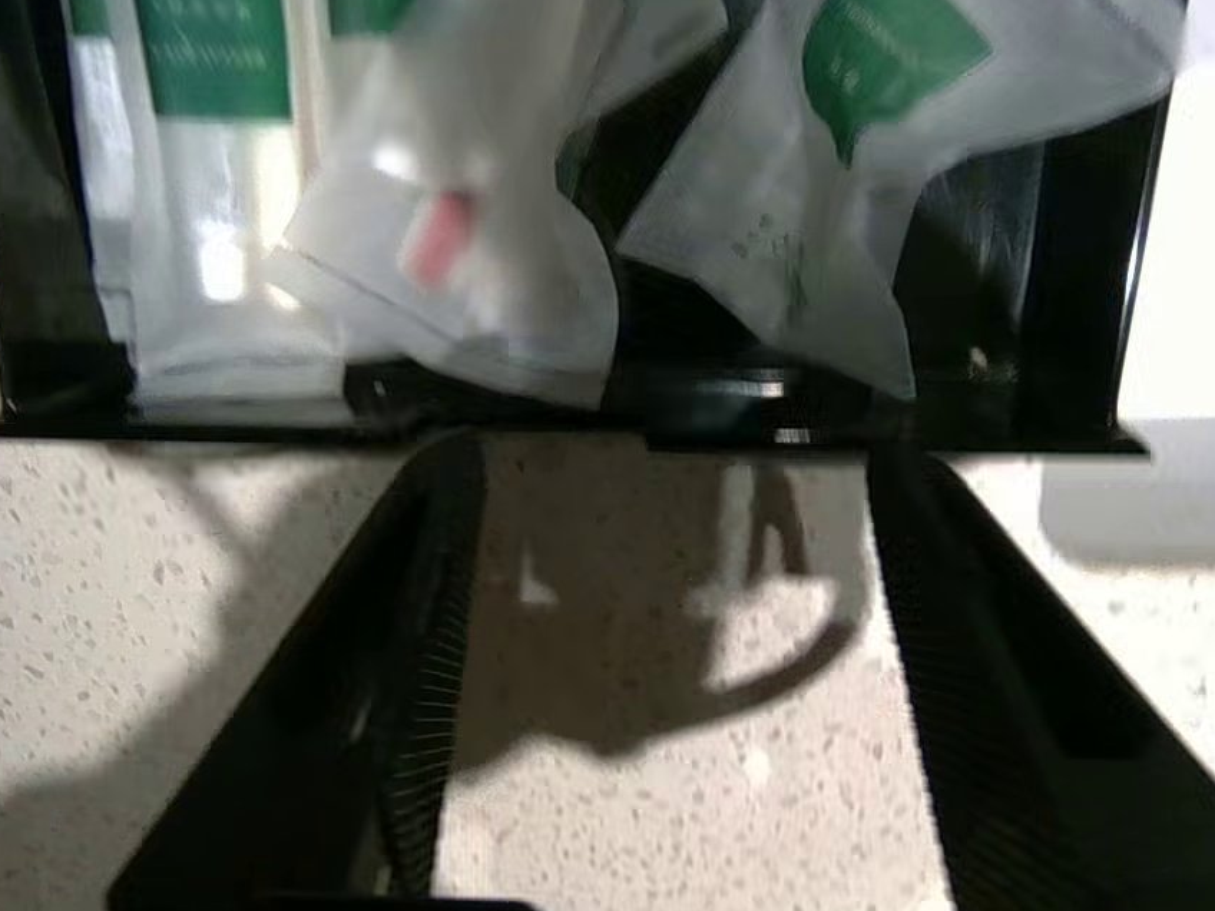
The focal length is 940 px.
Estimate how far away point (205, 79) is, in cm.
16.9
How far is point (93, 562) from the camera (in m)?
0.25
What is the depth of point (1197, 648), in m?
0.23
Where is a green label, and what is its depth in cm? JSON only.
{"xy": [215, 39], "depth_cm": 16.6}
